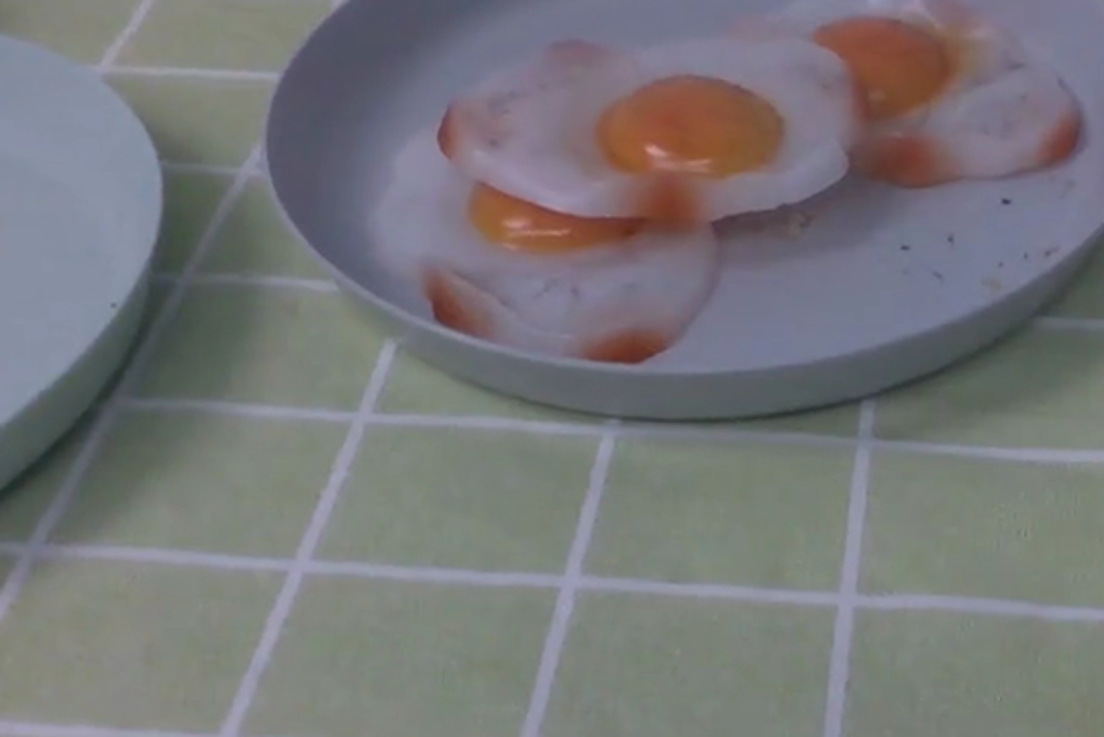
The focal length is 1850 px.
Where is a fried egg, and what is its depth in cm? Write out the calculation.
Location: (680, 131)
Edges: (437, 138), (859, 125)
Size in the image = √((859 − 437)² + (138 − 125)²) = 422 px
Actual size ≈ 8.7 cm
Distance from the camera = focal length × actual size / size in the image = 1850 × 8.7 / 422 = 38.1 cm
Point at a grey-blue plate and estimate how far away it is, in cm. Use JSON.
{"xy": [862, 301], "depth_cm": 36.8}
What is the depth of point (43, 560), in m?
0.326
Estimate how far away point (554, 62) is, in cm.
40.3
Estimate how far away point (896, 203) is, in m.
0.392
